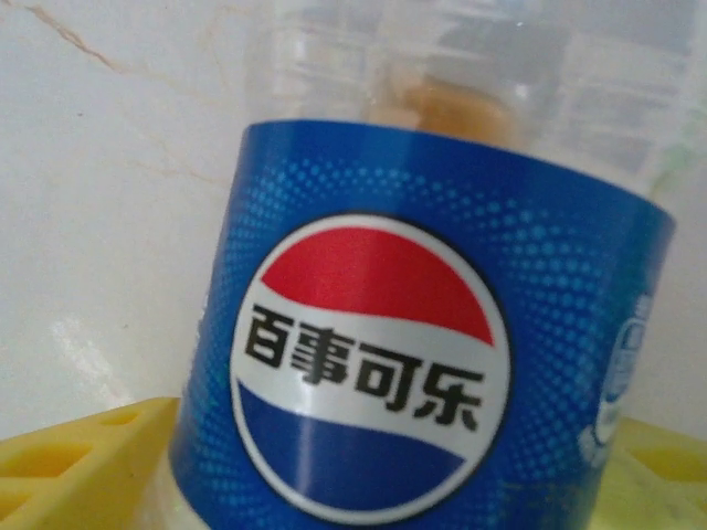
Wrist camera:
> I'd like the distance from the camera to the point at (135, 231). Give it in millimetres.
101 millimetres
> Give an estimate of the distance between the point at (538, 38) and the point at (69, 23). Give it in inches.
4.2 inches
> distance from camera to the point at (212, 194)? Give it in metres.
0.099 metres
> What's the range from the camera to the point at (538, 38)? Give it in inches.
3.6 inches
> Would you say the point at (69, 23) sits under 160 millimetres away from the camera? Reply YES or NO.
YES
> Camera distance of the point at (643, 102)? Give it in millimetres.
89 millimetres
